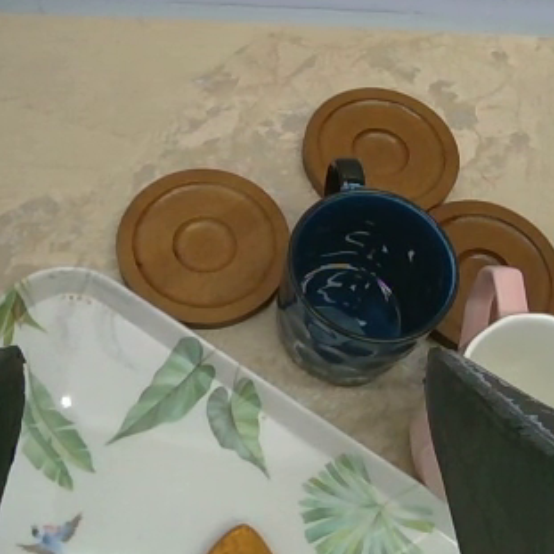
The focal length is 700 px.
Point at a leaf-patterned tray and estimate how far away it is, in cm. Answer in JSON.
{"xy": [155, 448], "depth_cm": 38.2}
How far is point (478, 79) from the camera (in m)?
0.535
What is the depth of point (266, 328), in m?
0.426
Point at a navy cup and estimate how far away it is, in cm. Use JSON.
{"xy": [369, 275], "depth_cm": 41.5}
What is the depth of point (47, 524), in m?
0.359
